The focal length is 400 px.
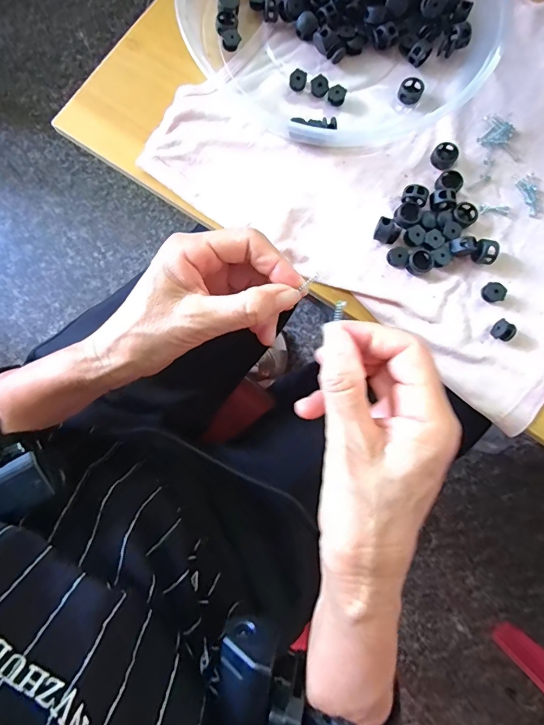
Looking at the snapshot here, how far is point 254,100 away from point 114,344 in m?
0.214

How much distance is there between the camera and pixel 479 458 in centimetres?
85.2

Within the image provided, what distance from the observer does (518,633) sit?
81.1 centimetres

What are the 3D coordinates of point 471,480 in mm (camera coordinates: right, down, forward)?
(386, 216, 853)

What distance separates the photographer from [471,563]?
2.735ft

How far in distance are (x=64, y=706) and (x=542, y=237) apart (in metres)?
0.383

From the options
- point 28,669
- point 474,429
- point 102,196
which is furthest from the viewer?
point 102,196

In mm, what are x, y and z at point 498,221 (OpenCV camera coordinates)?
(163, -105, 287)

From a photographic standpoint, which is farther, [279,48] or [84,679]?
[279,48]

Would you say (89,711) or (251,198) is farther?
(251,198)

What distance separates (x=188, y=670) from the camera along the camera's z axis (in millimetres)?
260

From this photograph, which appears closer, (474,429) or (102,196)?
(474,429)

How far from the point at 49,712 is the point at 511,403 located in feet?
0.971

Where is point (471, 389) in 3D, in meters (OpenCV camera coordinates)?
(0.133, 0.013, 0.283)

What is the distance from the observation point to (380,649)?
8.38 inches

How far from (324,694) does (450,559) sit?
70.4cm

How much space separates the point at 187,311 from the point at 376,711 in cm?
21.8

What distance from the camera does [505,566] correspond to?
0.834 meters

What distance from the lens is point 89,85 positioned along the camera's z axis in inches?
10.81

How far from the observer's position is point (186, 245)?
0.707 ft

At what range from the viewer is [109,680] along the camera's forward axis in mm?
214

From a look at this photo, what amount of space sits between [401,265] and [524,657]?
81.2cm

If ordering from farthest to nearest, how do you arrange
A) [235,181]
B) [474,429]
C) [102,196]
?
[102,196] → [474,429] → [235,181]
